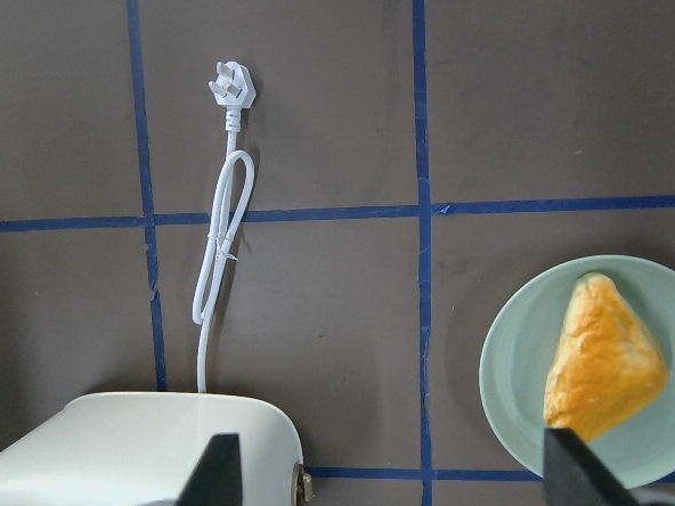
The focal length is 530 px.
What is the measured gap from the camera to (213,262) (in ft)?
1.561

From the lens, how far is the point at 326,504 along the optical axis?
49.4cm

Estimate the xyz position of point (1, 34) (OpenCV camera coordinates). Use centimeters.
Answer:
(-29.8, -19.4, 47.4)

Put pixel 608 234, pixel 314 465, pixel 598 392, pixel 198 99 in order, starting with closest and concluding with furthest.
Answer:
1. pixel 598 392
2. pixel 608 234
3. pixel 198 99
4. pixel 314 465

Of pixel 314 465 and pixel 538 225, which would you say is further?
pixel 314 465

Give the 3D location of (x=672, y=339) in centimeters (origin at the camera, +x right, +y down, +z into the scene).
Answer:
(27.4, 7.1, 42.6)

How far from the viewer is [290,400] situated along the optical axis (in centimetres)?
48.6

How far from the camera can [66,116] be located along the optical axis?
0.478m

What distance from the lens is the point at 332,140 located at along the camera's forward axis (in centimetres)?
45.0

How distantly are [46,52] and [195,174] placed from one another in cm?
17.0

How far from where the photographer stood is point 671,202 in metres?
0.422

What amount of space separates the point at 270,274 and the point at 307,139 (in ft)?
0.400

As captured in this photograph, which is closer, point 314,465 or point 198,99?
point 198,99

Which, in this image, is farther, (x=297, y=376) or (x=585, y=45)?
(x=297, y=376)

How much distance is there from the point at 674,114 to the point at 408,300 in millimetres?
259

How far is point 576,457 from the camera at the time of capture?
0.127 meters

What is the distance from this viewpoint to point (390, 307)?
463 millimetres

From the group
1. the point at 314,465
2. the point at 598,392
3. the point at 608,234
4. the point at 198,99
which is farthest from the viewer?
the point at 314,465

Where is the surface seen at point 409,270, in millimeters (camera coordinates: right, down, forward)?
(62, 15, 456)

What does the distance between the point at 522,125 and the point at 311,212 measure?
0.189 m

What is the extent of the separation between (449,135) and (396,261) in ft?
0.377

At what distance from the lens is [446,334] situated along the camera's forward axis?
0.460 m

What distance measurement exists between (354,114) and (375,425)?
0.275m
